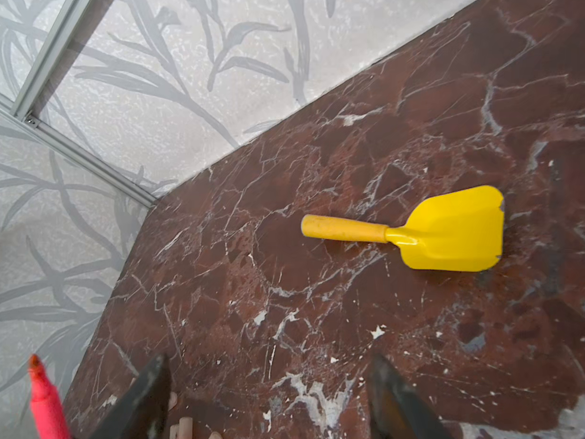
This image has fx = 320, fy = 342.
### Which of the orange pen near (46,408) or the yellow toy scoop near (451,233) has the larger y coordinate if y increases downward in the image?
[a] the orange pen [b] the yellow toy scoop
[a]

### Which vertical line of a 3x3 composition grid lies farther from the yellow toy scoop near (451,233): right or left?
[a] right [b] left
[b]

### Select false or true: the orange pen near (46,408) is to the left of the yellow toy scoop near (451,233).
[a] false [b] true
[b]

